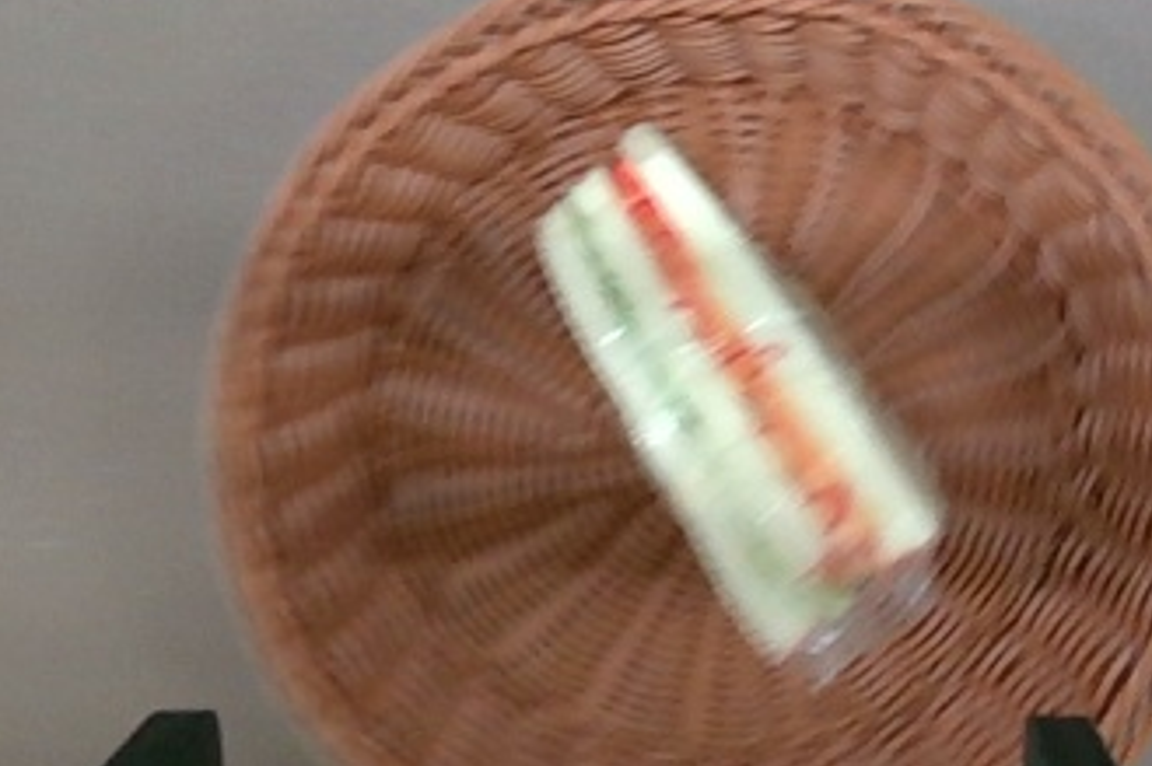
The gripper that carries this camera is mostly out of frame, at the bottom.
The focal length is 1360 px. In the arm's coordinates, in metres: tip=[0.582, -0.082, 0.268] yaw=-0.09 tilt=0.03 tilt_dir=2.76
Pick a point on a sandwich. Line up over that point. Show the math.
Sandwich: at (730, 400)
Where the gripper would land: (703, 406)
Gap right in the picture ≈ 0.006 m
Gap up in the picture ≈ 0.002 m
Picture right, in the arm's axes = (cos(yaw), sin(yaw)) = (cos(-0.09), sin(-0.09)) = (0.996, -0.090)
Picture up, in the arm's axes = (-sin(yaw), cos(yaw)) = (0.090, 0.996)
Move = gap right × picture right + gap up × picture up = 0.006 × (0.996, -0.090) + 0.002 × (0.090, 0.996) = (0.006, 0.001) m
Goal = tip + move = (0.582, -0.082) + (0.006, 0.001) = (0.588, -0.081) m
Length of the move = √(0.006² + 0.001²) = 0.006 m
Already lined up (within 0.02 m)? 0.006 < 0.02, so yes
